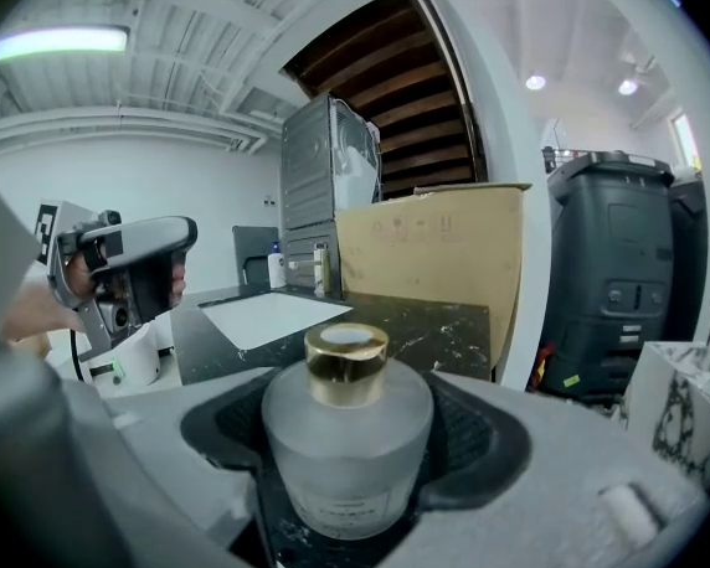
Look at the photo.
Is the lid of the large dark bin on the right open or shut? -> It is shut.
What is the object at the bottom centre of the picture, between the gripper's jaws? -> It is a frosted glass bottle with a shiny gold cap.
Guess how far pixel (282, 207) is from the lens. Round it. Spell it out. -> one hundred twenty centimetres
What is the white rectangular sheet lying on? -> The white sheet is lying on the dark marbled countertop.
Along the viewing direction, how far away is pixel (354, 145)? Round it. Spell it out. -> one hundred centimetres
Tell me whether pixel (482, 347) is closer to the camera than the counter at pixel (438, 319). -> yes
What's the depth of pixel (248, 226) in this frame? Round it. Spell it out. -> two hundred sixteen centimetres
